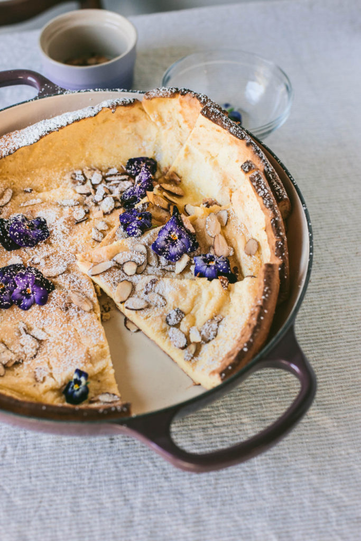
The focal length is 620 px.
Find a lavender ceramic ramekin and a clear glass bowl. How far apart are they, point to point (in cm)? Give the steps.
Lavender ceramic ramekin: at (86, 43), depth ≈ 57.9 cm
Clear glass bowl: at (238, 86), depth ≈ 58.6 cm
Offset across the image ≈ 14.6 cm
Depth offset = 58.6 − 57.9 = 0.7 cm
Straight-line distance = √(offset across the image² + depth offset²) = √(14.6² + 0.7²) = 14.6 cm
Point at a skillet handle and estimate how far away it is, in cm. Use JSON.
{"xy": [250, 446], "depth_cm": 35.5}
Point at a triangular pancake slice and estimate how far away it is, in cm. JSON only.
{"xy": [195, 308], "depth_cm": 43.3}
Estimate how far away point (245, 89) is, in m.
0.58
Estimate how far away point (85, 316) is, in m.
0.43
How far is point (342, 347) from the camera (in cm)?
44.8
